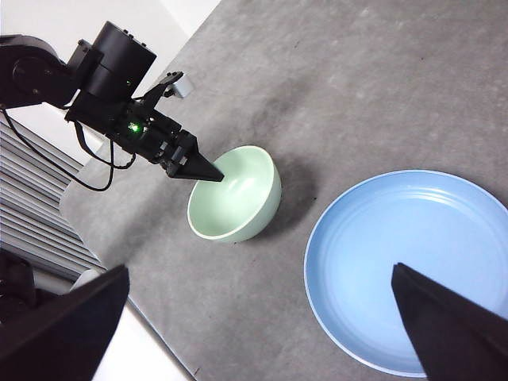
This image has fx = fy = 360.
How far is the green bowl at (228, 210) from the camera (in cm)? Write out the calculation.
True size ≈ 12.8 cm
Edges: (202, 237), (271, 159)
Size in pixels = √((271 − 202)² + (237 − 159)²) = 104 px
Depth = focal length × true size ÷ size in pixels = 360 × 12.8 ÷ 104 = 44.3 cm
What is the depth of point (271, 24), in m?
0.716
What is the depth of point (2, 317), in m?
0.432
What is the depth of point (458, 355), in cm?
8.8
